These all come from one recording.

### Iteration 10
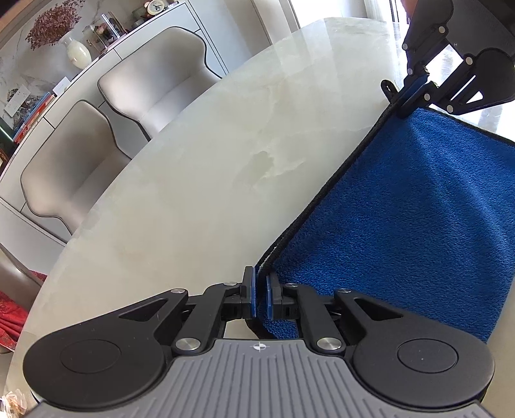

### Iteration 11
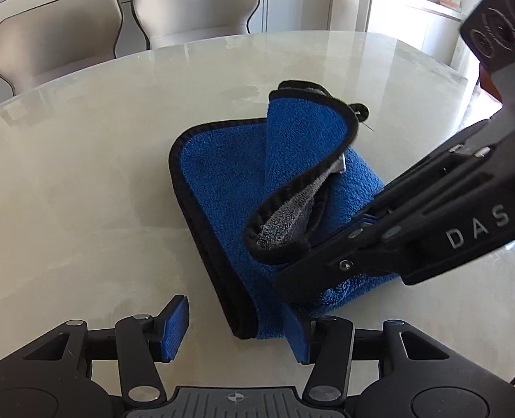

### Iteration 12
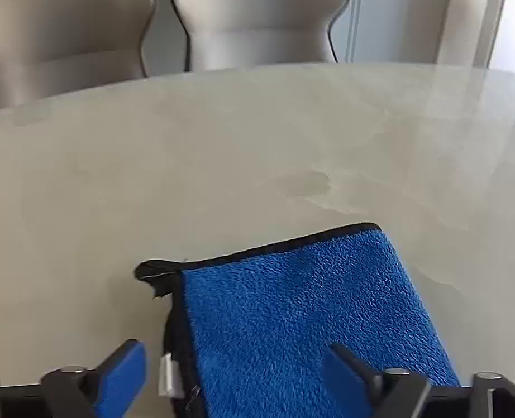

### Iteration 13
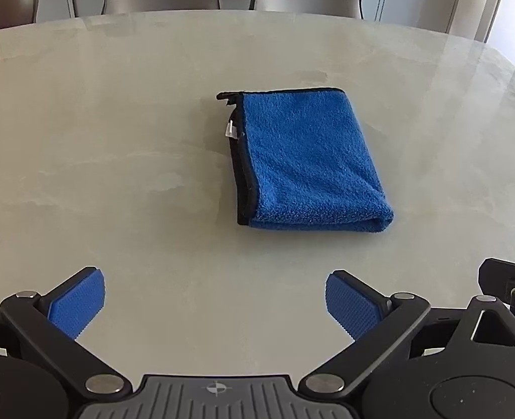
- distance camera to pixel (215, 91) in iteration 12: 0.474 metres
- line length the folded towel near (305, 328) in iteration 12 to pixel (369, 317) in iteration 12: 0.036 metres
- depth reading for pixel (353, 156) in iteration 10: 0.201 metres
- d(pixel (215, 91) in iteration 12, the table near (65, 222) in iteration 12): 0.248 metres
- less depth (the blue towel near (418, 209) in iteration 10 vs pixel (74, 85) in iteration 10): the blue towel near (418, 209) in iteration 10
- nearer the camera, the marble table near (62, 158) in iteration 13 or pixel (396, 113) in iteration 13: the marble table near (62, 158) in iteration 13
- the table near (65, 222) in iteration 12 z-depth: 0.303 metres
